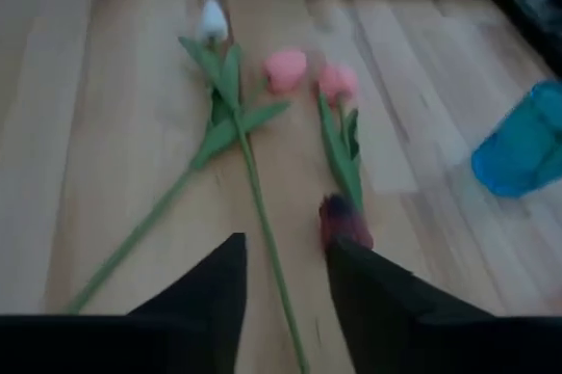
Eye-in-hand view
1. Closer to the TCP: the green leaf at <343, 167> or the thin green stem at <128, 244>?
The thin green stem.
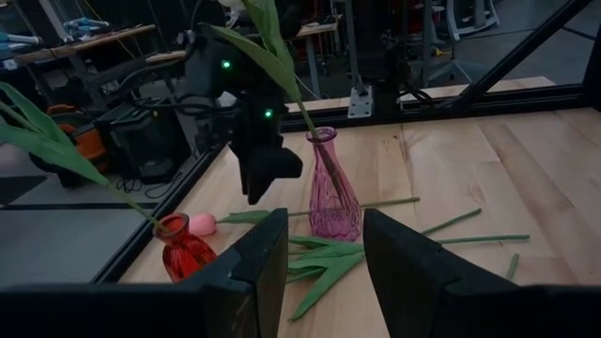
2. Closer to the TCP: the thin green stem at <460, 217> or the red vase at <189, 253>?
The red vase.
